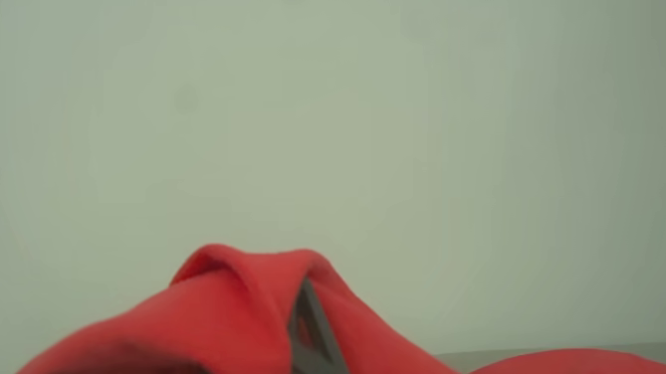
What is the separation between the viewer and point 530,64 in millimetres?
565

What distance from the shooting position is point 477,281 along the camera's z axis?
61.8cm

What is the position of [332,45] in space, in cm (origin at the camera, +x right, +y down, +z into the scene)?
(-0.3, -15.1, 56.3)

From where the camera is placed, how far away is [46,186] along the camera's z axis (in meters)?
0.588

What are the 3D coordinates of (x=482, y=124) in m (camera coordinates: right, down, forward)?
(0.165, -0.067, 0.578)

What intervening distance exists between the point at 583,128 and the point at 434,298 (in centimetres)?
25.6

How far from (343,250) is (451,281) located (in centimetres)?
14.2

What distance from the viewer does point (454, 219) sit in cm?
60.2

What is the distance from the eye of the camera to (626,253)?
23.87 inches

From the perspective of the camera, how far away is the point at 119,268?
0.607m

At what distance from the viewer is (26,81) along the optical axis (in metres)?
0.565

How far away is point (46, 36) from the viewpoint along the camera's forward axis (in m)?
0.556

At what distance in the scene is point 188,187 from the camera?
0.593m

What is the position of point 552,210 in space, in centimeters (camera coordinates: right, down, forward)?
(25.6, 2.9, 59.8)

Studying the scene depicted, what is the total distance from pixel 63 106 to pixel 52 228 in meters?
0.153

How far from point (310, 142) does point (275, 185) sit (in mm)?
66

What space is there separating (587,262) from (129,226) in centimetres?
56.8

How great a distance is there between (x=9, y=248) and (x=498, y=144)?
0.620 m
